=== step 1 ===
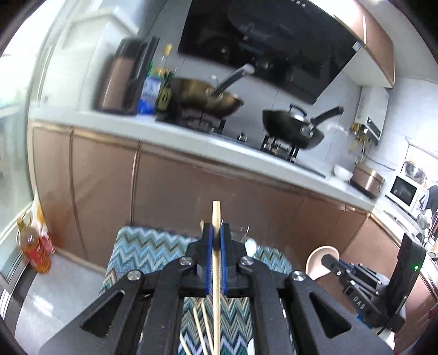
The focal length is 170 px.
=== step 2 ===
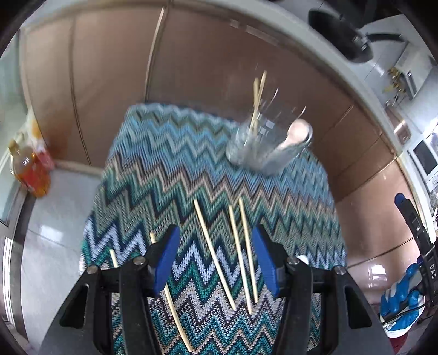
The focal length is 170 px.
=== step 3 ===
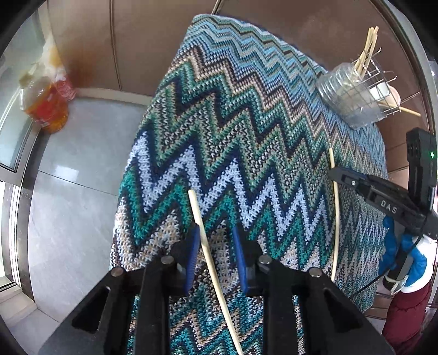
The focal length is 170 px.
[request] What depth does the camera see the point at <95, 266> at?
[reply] 451 millimeters or so.
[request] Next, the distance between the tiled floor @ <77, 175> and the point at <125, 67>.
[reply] Around 435 millimeters, point to point.
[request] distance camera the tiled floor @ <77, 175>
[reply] Roughly 483 millimeters from the viewpoint.
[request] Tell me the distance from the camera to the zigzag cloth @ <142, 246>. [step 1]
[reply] Around 455 millimeters.
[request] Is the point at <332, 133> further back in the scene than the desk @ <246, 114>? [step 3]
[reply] Yes.
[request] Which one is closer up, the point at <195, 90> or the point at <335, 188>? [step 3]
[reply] Looks like the point at <195, 90>.
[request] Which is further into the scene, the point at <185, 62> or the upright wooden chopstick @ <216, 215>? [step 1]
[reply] The point at <185, 62>, by depth.
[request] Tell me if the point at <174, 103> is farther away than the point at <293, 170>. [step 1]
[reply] Yes.
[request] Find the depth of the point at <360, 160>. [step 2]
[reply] The depth is 576 millimeters.
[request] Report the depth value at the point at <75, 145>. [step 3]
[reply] Roughly 491 millimeters.
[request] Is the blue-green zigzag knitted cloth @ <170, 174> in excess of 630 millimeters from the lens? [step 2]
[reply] No.
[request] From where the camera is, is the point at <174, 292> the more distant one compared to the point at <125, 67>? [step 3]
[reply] No.
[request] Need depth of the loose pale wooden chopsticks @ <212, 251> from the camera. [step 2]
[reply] Roughly 247 millimeters from the viewpoint.
